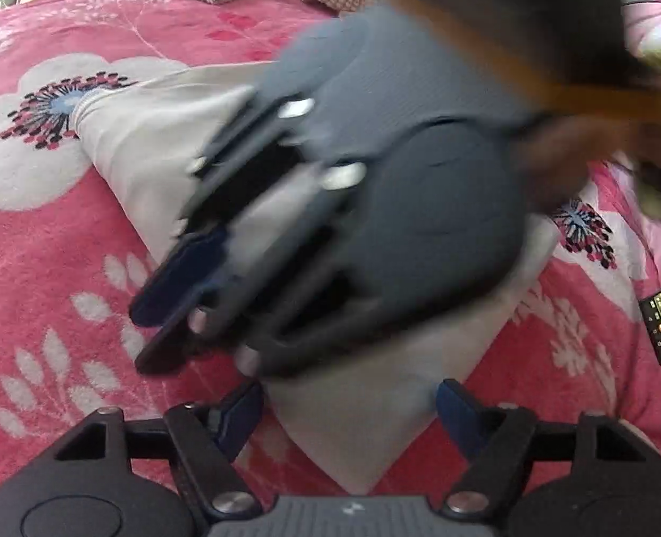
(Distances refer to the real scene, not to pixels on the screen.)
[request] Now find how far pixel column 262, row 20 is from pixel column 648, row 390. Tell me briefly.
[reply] Somewhere around 66.1 cm.
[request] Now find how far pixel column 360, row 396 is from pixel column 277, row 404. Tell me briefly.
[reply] Somewhere around 3.4 cm.
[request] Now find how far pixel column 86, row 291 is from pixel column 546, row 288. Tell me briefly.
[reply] Somewhere around 31.3 cm.
